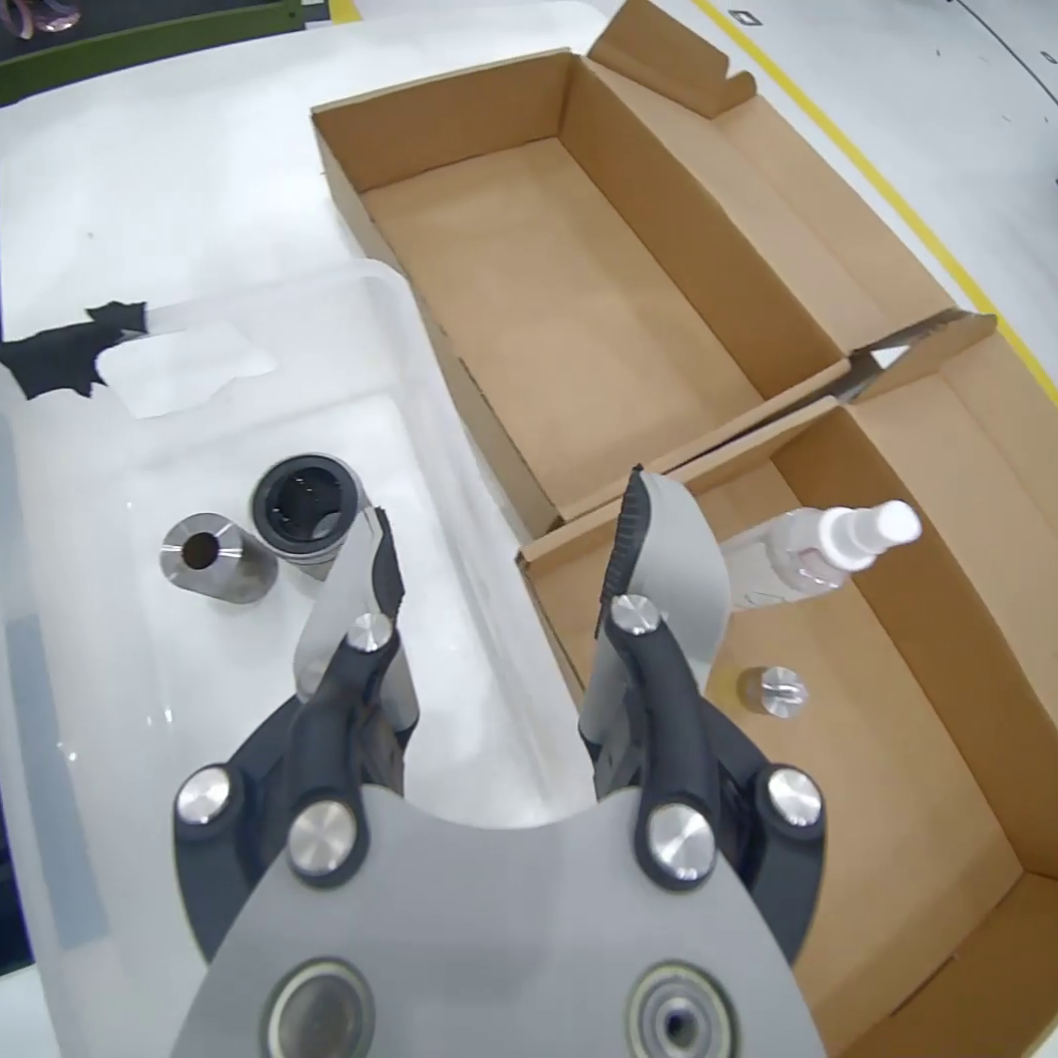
Q: Sanity check: how long is the shorter metal bushing located at (212,556) really, in centimetres?
A: 5.7 centimeters
Q: teleop here, will the shorter metal bushing located at (212,556) fit between the pads at 7.9 centimeters open? Reply YES or NO.
A: YES
Q: Can you tell how far the shorter metal bushing located at (212,556) is from the camera, in centimetres?
A: 23.7 centimeters
Q: How far into the scene is the white cap located at (854,534), counting from the camera, in centimetres?
A: 17.8 centimeters
Q: For the log: distance between the white cap located at (854,534) and the shorter metal bushing located at (212,556), in centimetres?
A: 28.8 centimeters
